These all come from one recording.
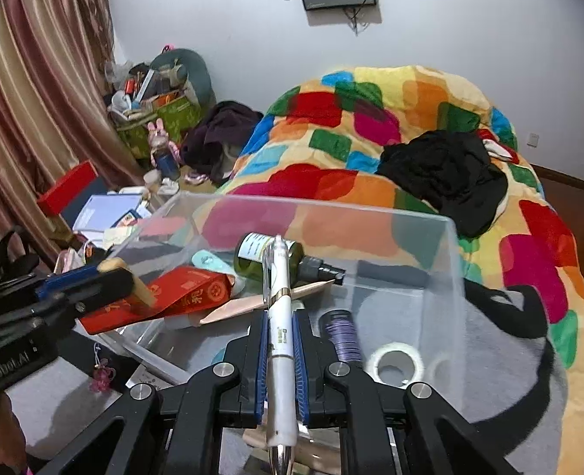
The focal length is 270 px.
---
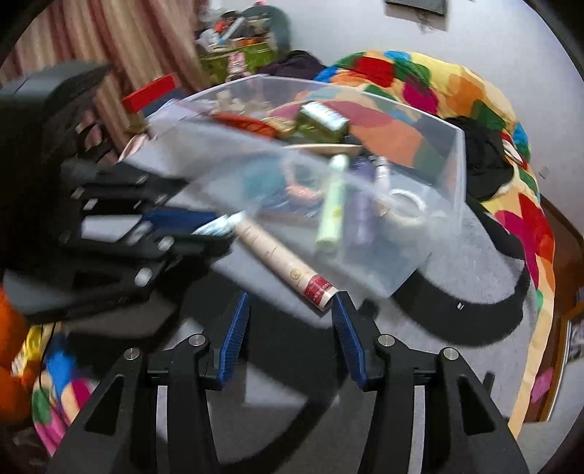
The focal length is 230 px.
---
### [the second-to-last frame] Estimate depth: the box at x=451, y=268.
13.8 cm.

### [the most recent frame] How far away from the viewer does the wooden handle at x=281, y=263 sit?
13.5 cm.

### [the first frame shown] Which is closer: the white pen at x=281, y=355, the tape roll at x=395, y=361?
The white pen.

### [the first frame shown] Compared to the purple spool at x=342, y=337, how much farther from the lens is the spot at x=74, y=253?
44.4 cm.

